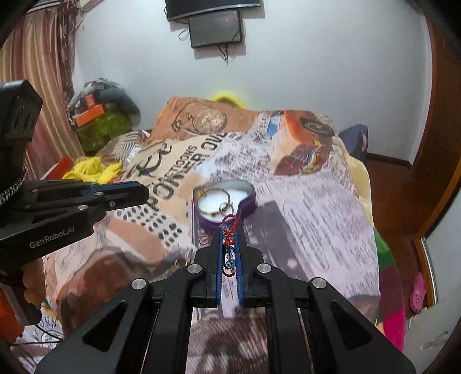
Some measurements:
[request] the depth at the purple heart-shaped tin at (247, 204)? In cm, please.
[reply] 26.0 cm.
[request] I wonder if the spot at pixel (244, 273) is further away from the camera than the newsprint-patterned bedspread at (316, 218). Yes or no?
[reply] no
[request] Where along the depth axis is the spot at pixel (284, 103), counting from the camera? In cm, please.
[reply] Close to 124.9 cm.
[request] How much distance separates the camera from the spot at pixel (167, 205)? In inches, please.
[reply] Somewhere near 11.9 in.
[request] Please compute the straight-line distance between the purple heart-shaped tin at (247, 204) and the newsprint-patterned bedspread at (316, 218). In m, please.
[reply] 0.111 m
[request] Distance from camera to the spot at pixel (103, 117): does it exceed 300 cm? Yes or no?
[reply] no
